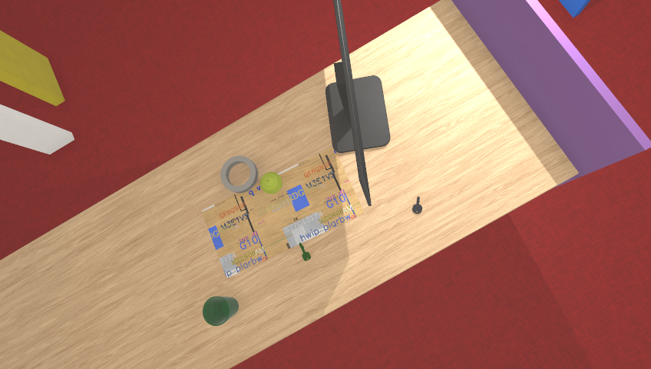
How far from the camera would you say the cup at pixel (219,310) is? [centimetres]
112.4

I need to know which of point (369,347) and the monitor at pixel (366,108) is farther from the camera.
point (369,347)

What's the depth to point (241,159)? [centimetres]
118.3

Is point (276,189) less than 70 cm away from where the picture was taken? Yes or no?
no

